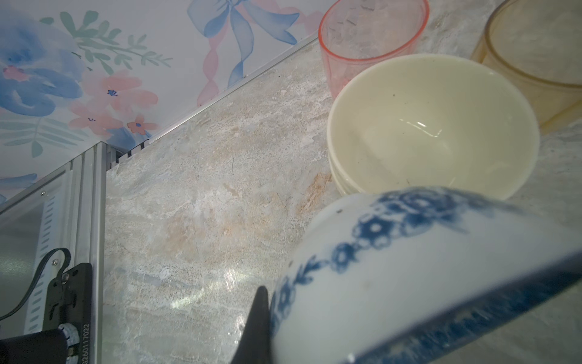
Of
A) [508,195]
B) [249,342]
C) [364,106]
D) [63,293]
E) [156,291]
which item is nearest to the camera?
[249,342]

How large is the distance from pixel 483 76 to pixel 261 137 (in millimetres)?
211

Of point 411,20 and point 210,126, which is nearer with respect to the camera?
point 411,20

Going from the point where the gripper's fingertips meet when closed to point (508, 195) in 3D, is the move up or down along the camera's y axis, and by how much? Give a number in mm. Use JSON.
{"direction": "up", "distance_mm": 44}

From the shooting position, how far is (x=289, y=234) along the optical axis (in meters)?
0.222

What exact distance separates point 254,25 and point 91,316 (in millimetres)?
451

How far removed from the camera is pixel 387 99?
0.534ft

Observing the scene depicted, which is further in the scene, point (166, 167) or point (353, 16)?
point (166, 167)

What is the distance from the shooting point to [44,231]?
347mm

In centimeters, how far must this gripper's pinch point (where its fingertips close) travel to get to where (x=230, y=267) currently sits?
14.9

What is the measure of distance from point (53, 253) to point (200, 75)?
35.3 cm

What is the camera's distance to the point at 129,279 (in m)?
0.266

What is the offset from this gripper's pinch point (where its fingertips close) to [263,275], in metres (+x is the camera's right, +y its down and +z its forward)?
(-0.012, 0.042, 0.122)

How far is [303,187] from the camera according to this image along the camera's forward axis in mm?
235

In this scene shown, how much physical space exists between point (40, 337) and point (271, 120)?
0.343 metres

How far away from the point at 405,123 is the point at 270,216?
0.509 feet

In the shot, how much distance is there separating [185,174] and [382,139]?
0.833 feet

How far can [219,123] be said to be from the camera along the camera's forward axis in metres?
0.311

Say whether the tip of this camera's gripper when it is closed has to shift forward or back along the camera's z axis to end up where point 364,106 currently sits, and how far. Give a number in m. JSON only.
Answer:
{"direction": "forward", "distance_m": 0.069}

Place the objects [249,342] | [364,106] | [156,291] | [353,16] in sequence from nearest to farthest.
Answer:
[249,342]
[364,106]
[353,16]
[156,291]

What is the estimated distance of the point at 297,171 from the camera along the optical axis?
0.800 ft

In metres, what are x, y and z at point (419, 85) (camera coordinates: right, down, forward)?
(0.106, -0.066, 0.149)

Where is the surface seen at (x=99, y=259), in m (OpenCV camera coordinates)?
(-0.250, 0.103, 0.290)

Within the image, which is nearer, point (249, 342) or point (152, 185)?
point (249, 342)

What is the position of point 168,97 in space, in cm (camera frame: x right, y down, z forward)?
(-19.2, -14.3, 36.9)

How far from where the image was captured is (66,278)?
0.279 m

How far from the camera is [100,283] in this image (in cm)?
27.7
